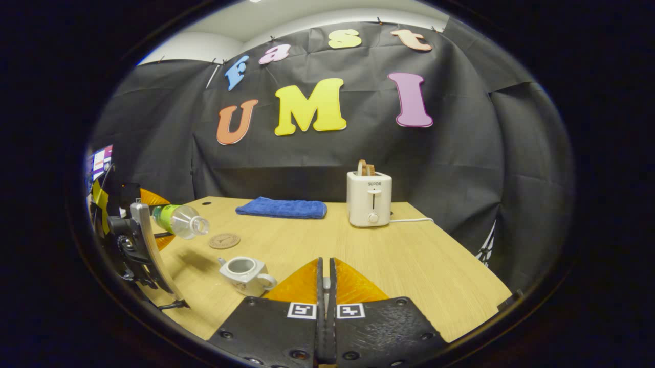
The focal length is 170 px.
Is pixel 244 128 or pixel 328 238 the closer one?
pixel 328 238

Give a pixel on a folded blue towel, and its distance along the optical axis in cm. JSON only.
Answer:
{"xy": [281, 208], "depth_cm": 59.9}

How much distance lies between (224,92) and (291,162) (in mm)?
856

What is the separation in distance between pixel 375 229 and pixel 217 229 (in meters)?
0.497

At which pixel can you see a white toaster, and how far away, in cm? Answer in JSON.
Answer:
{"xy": [368, 199], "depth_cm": 44.9}

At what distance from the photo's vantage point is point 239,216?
544 millimetres

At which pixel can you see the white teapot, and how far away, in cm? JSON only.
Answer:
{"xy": [245, 273], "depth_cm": 17.2}

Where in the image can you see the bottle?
[180, 221]

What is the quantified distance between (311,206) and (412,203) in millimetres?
440

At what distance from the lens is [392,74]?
1.644ft

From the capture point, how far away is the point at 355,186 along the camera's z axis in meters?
0.458

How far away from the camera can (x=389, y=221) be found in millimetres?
477

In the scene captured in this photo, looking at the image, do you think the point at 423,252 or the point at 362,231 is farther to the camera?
the point at 362,231

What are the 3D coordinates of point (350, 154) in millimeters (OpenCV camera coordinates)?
(88, -165, 660)

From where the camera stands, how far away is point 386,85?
543 mm

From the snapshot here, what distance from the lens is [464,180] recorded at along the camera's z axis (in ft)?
1.724

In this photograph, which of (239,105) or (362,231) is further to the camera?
(239,105)

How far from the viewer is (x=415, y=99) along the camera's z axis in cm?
50.4

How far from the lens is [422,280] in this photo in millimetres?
208

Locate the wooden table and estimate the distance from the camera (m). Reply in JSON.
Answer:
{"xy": [419, 266], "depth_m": 0.254}

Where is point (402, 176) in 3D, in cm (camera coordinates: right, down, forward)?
(30.8, -6.2, 63.9)

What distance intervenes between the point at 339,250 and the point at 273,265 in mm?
152
